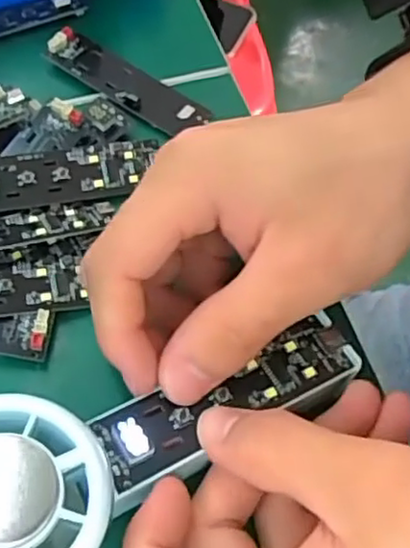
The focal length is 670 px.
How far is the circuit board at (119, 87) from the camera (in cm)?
32.8
